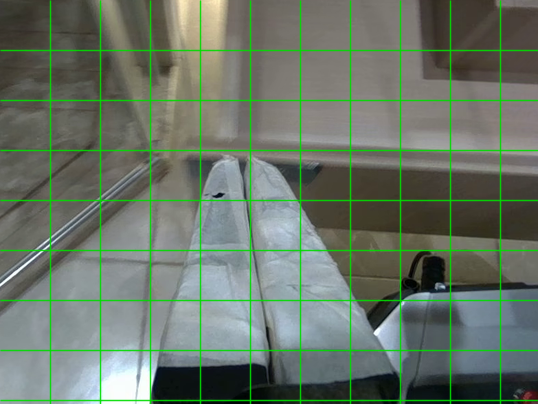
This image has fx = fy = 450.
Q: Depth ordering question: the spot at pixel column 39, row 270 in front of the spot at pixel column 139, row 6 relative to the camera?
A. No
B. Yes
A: A.
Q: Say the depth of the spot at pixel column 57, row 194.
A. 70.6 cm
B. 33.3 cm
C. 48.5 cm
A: A.
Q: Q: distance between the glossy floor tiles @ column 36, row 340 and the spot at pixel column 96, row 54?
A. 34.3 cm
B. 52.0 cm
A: B.
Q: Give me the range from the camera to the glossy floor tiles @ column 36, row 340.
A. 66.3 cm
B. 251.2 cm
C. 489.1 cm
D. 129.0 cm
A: A.
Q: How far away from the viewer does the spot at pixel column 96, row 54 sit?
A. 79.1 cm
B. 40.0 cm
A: A.
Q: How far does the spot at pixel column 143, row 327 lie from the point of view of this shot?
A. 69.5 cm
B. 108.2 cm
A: A.
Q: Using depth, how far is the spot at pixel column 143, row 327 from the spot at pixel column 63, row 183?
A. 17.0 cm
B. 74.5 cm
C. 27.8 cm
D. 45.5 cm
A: C.
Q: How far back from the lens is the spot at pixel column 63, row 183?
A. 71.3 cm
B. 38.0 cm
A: A.
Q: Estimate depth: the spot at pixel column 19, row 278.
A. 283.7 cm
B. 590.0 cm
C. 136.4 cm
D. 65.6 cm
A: D.
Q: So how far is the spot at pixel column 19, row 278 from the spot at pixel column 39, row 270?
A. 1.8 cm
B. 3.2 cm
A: B.
